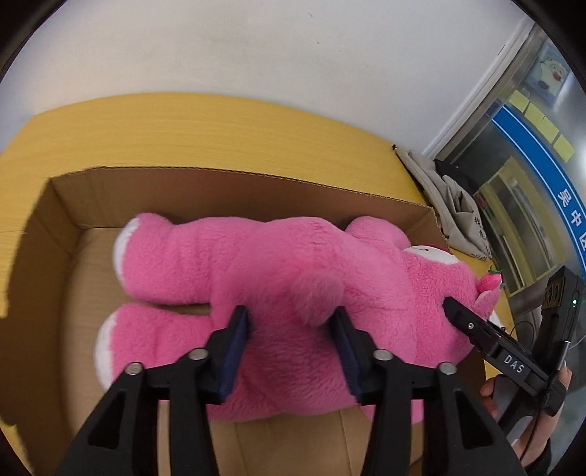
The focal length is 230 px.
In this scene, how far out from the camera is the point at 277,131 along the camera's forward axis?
0.395 metres

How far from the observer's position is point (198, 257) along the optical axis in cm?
15.8

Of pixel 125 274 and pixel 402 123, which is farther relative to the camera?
pixel 402 123

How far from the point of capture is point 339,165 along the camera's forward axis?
1.339 ft

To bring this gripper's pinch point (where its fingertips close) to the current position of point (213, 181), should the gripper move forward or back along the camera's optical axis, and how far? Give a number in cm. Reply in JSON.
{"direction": "forward", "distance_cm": 4.3}

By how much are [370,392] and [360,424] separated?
0.179m

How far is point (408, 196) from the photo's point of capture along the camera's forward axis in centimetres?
46.1

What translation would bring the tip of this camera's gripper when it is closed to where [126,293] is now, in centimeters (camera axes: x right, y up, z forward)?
(-14.0, -0.2, 2.3)

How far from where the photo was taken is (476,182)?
23.49 inches

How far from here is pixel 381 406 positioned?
5.3 centimetres

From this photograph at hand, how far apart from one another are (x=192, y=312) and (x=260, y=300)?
3.46 inches

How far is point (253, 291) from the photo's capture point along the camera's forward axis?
0.409 ft

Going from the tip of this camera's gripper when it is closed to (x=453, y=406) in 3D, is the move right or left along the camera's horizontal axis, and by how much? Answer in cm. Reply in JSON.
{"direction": "right", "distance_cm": 5.4}

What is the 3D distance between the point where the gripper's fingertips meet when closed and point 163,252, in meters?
0.104

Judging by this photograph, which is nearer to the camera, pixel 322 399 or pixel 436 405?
pixel 436 405

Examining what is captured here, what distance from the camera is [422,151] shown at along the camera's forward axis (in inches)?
23.50

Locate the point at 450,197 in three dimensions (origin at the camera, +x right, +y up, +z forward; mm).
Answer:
(431, 143, 481)

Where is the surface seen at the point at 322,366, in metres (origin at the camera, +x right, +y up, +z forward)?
(0.018, -0.067, 0.116)

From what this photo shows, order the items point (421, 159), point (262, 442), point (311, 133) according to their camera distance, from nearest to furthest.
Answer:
point (262, 442)
point (311, 133)
point (421, 159)

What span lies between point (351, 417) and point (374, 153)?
55.0cm

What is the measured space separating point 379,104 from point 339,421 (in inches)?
24.95

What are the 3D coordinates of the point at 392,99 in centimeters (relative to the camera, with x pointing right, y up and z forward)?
(26.1, 38.6, 43.6)

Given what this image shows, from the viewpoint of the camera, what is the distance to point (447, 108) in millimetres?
439

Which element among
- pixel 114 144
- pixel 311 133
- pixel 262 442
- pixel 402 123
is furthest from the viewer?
pixel 402 123

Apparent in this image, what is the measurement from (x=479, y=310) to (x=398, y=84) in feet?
1.753

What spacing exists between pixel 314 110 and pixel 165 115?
340 millimetres

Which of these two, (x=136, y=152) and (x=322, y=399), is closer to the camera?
(x=322, y=399)
